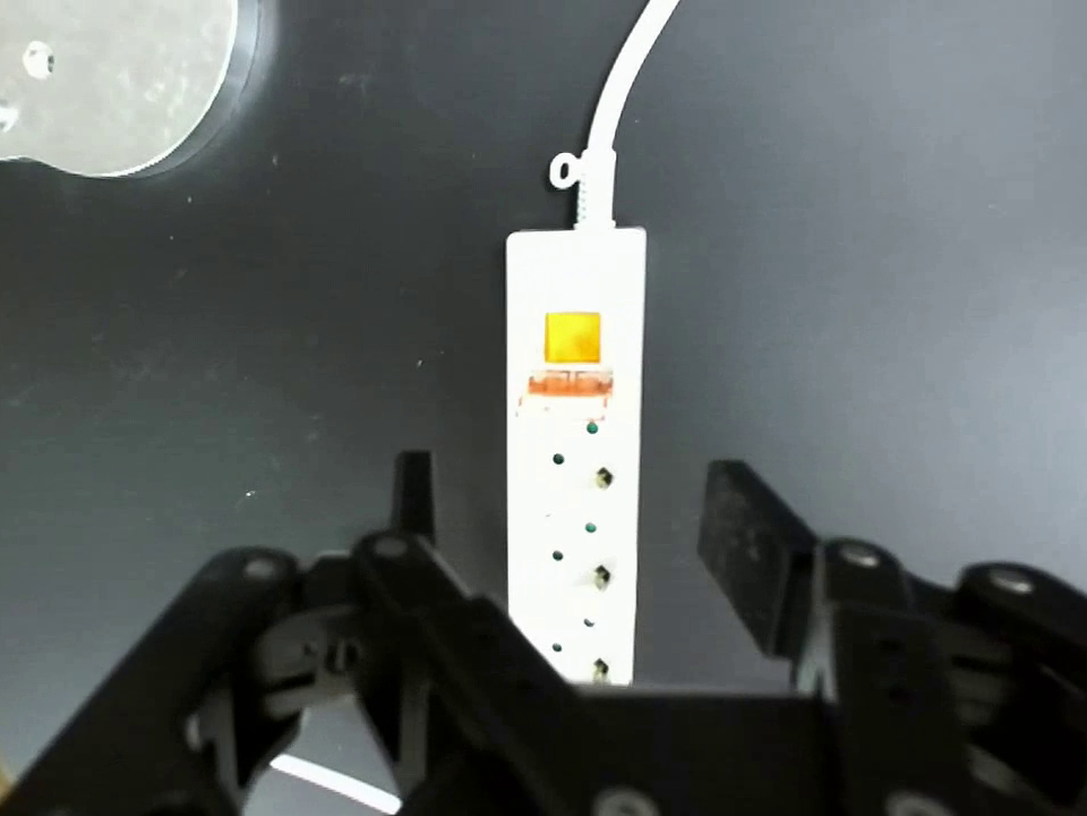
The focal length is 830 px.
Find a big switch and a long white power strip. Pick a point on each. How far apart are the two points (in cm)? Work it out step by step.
Big switch: pixel (573, 337), depth ≈ 34.1 cm
Long white power strip: pixel (575, 268), depth ≈ 33.6 cm
Gap across the image ≈ 2.7 cm
Depth gap = 34.1 - 33.6 = 0.5 cm
Straight-line distance = √(gap across the image² + depth gap²) = √(2.7² + 0.5²) = 2.7 cm
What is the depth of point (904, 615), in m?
0.101
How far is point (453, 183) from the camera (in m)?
0.350
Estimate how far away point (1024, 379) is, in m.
0.303
